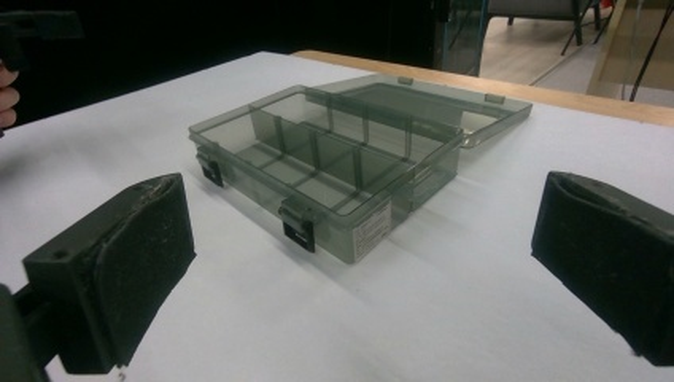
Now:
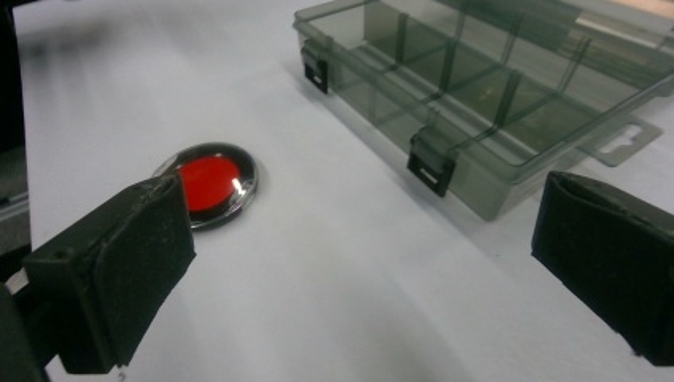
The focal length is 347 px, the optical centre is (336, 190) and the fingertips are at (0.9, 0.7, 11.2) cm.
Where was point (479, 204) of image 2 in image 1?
[341, 252]
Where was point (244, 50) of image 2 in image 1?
[153, 162]
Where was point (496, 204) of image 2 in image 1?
[350, 249]
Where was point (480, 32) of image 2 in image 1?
[349, 120]
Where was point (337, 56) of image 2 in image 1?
[223, 156]
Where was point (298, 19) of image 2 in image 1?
[192, 132]
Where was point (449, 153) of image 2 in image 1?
[304, 216]
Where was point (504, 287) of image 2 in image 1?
[363, 314]
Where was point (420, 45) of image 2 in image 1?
[296, 138]
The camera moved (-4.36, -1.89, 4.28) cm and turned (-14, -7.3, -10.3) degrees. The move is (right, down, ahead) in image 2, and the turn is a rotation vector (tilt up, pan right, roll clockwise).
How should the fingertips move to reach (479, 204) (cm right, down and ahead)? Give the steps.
In image 1: (341, 252)
Lens distortion: small
Corrected for the turn = (341, 252) rotated by (14, 7.3, 10.3) degrees = (382, 171)
Disparity in x = 382 - 479 = -97 px
Pixels from centre = 382 - 336 = 46 px
Depth = (focal length × move right - pixels from centre × move ahead) / disparity = (347 × (-4.36) - 46 × 4.28) / (-97) = (-1512.92 - 196.88) / (-97) = -1709.8 / (-97) = 17.6 cm
Right of the camera = (x - centre x) × depth / focal length = (479 - 336) × 17.6 / 347 = 7.3 cm
Down from the camera = (y - centre y) × depth / focal length = (204 - 190) × 17.6 / 347 = 0.7 cm
Offset = (right, down, depth) - fingertips = (7.3, 0.7, 17.6) - (0.9, 0.7, 11.2) = (6.4, 0.0, 6.4) cm
Between the fingers? no
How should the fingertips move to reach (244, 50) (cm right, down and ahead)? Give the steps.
In image 1: (153, 162)
Lens distortion: small
Corrected for the turn = (153, 162) rotated by (14, 7.3, 10.3) degrees = (212, 48)
Disparity in x = 212 - 244 = -32 px
Pixels from centre = 212 - 336 = -124 px
Depth = (focal length × move right - pixels from centre × move ahead) / disparity = (347 × (-4.36) - (-124) × 4.28) / (-32) = (-1512.92 - (-530.72)) / (-32) = -982.2 / (-32) = 30.7 cm
Right of the camera ≈ -8.2 cm
Down from the camera ≈ -12.5 cm
Offset = (right, down, depth) - fingertips = (-8.2, -12.5, 30.7) - (0.9, 0.7, 11.2) = (-9.1, -13.2, 19.5) cm
Between the fingers? no
